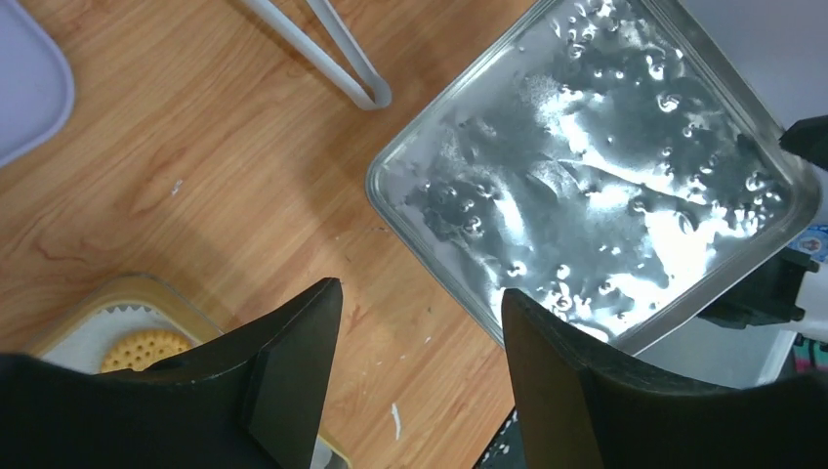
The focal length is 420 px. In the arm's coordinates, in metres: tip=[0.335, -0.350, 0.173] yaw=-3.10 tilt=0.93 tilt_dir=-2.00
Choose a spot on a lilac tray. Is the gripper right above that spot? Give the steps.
Lilac tray: at (35, 73)
Going straight down, the gripper lands at: (297, 248)
Gap right in the picture ≈ -0.130 m
Gap up in the picture ≈ 0.090 m
Picture right, in the arm's axes = (cos(yaw), sin(yaw)) = (cos(-3.10), sin(-3.10)) = (-0.999, -0.042)
Picture up, in the arm's axes = (-sin(yaw), cos(yaw)) = (0.042, -0.999)
Move = gap right * picture right + gap up * picture up = -0.130 * (-0.999, -0.042) + 0.090 * (0.042, -0.999) = (0.134, -0.084) m
New position = tip + move = (0.335, -0.350) + (0.134, -0.084) = (0.469, -0.434) m
Distance to move = sqrt(0.134^2 + (-0.084)^2) = 0.158 m
Lined up (within 0.02 m)? 0.158 >= 0.02, so no
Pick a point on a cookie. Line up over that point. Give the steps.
Cookie: at (150, 346)
Going straight down, the gripper lands at: (297, 248)
Gap right in the picture ≈ -0.087 m
Gap up in the picture ≈ -0.051 m
Picture right, in the arm's axes = (cos(yaw), sin(yaw)) = (cos(-3.10), sin(-3.10)) = (-0.999, -0.042)
Picture up, in the arm's axes = (-sin(yaw), cos(yaw)) = (0.042, -0.999)
Move = gap right * picture right + gap up * picture up = -0.087 * (-0.999, -0.042) + (-0.051) * (0.042, -0.999) = (0.085, 0.055) m
New position = tip + move = (0.335, -0.350) + (0.085, 0.055) = (0.420, -0.295) m
Distance to move = sqrt(0.085^2 + 0.055^2) = 0.101 m
Lined up before the move (within 0.02 m)? 0.101 >= 0.02, so no
